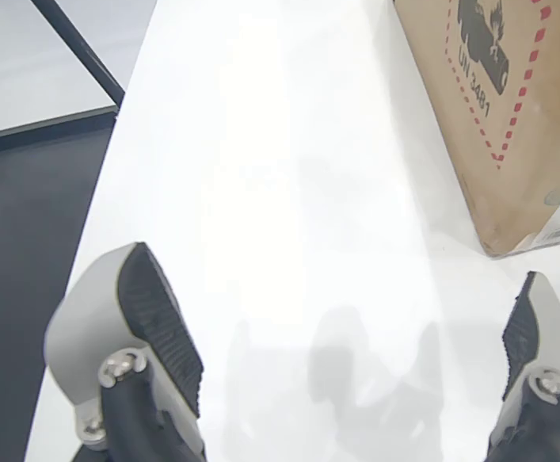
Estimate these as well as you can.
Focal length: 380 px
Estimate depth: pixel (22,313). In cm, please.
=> 57.5 cm
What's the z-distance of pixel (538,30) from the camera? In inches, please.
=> 4.7 in
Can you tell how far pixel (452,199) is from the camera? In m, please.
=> 0.242 m
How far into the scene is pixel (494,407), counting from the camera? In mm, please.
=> 176 mm
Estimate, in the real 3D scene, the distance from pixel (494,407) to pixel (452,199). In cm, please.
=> 13.2 cm
